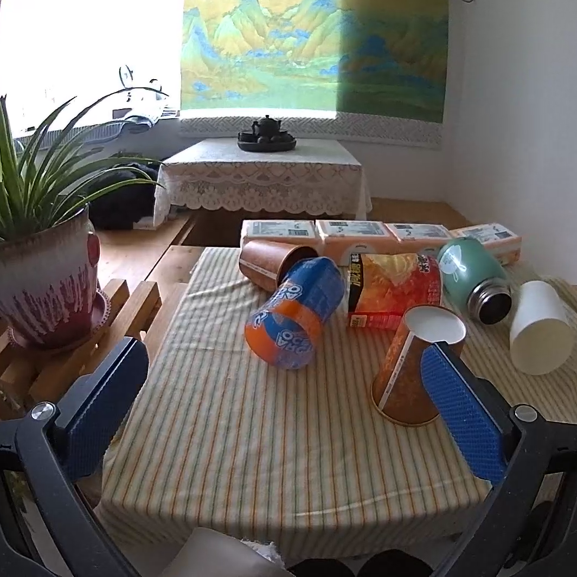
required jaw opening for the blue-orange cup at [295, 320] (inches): 2.3
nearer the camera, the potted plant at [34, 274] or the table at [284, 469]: table
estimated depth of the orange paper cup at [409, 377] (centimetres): 22.8
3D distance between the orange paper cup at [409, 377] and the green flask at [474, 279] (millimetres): 184
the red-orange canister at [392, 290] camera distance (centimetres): 31.8
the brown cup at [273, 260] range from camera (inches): 15.1
